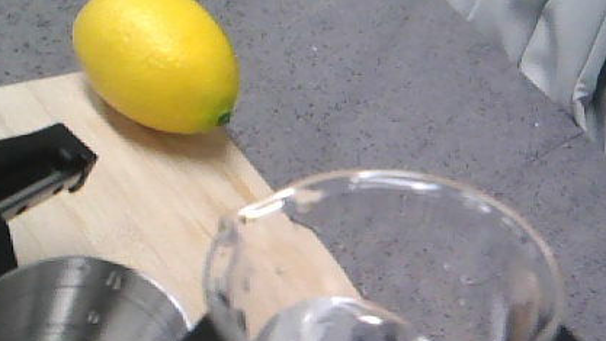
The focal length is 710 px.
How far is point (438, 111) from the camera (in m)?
0.527
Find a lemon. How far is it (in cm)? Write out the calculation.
Position in the image: (154, 54)
Opposite edges: (112, 105), (205, 12)
Apparent size = √((205 − 112)² + (105 − 12)²) = 132 px
True size ≈ 6.2 cm
Distance from the camera = focal length × true size / apparent size = 710 × 6.2 / 132 = 33.3 cm
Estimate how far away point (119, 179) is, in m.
0.333
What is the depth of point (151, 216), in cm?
32.8
